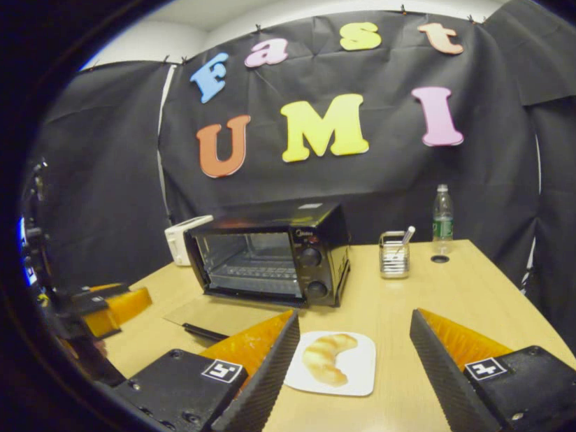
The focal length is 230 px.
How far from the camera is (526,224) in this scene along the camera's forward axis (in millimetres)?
506

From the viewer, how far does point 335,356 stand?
0.267m

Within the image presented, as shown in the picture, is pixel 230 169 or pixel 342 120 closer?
pixel 342 120

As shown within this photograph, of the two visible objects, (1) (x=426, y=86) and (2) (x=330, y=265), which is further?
(1) (x=426, y=86)

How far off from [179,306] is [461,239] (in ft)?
3.191

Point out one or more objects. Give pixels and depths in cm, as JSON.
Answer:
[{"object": "desk", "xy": [455, 300], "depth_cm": 31.4}, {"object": "croissant", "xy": [327, 357], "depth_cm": 25.7}]

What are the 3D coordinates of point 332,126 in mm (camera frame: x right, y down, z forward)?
(161, -418, 855)

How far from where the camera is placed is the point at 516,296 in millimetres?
236

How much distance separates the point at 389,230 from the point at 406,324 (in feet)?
1.800

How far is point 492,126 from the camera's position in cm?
53.0

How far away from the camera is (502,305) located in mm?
235

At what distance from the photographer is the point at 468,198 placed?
629 mm

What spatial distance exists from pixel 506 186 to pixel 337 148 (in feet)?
2.304

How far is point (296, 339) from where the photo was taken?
0.432 ft

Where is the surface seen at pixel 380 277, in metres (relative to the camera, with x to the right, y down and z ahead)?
(0.217, 0.170, 0.490)

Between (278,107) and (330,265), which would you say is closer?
(330,265)

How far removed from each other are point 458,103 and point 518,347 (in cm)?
91.7

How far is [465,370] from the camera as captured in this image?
0.149ft
